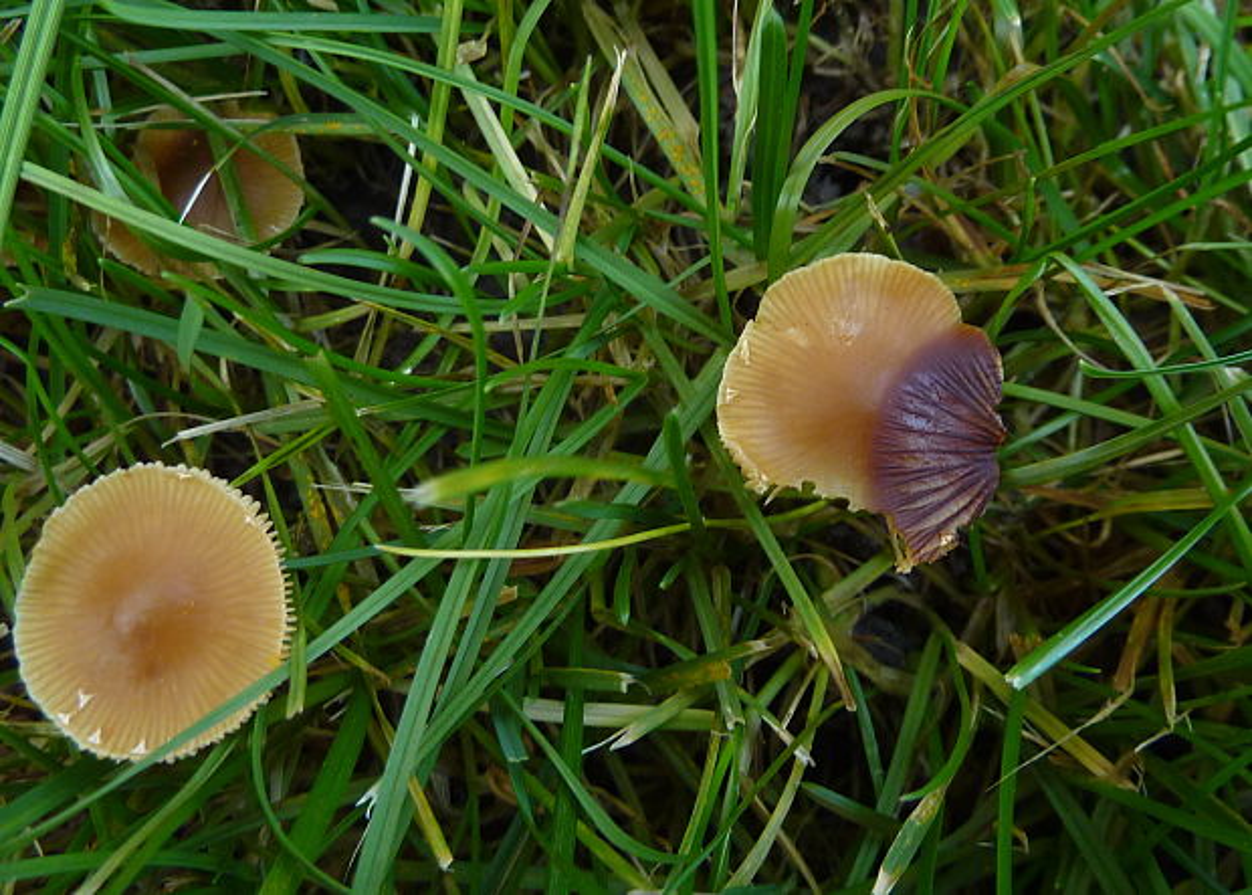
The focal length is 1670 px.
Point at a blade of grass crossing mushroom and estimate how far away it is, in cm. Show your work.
Location: (225, 247)
Endpoints: (23, 178), (455, 308)
Apparent size = sqrt((455 - 23)^2 + (308 - 178)^2) = 451 px
Real size: about 4.0 cm
Depth = focal length * real size / apparent size = 1670 * 4.0 / 451 = 14.8 cm
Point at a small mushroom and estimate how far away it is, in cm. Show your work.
Location: (867, 396)
Endpoints: (762, 300), (984, 506)
Apparent size = sqrt((984 - 762)^2 + (506 - 300)^2) = 303 px
Real size: about 2.6 cm
Depth = focal length * real size / apparent size = 1670 * 2.6 / 303 = 14.3 cm
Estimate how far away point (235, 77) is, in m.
0.171
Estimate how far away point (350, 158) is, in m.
0.177
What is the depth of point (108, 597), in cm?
14.5
